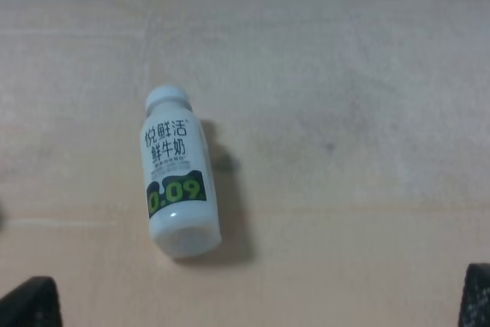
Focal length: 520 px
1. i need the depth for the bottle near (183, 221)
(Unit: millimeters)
361
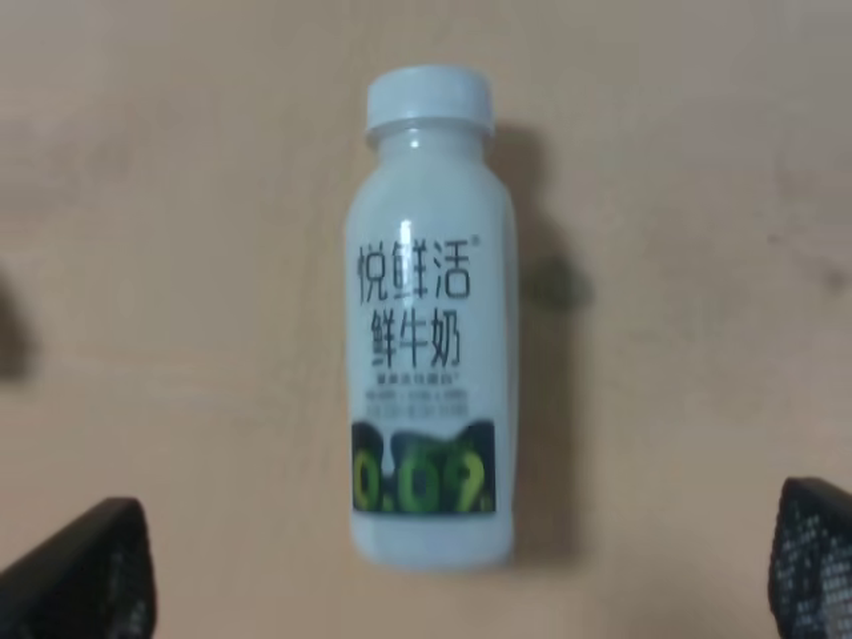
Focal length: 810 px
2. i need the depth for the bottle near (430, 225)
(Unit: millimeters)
235
